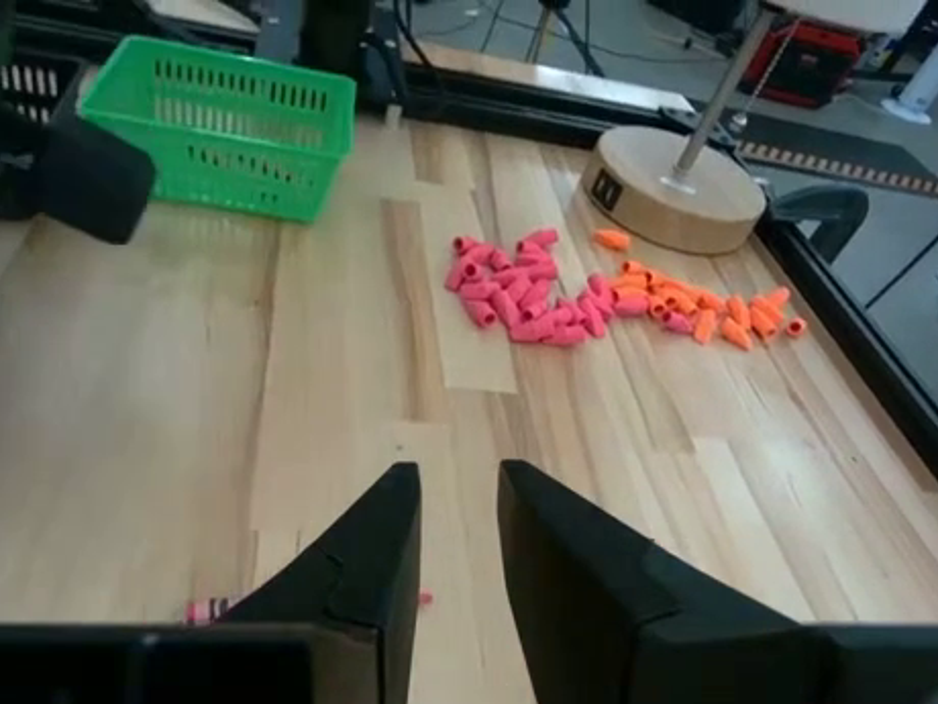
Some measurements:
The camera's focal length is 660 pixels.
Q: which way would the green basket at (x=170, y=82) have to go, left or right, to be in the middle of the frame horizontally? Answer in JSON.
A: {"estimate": "right"}
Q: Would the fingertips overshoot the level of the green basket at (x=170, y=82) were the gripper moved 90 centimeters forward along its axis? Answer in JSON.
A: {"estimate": true}
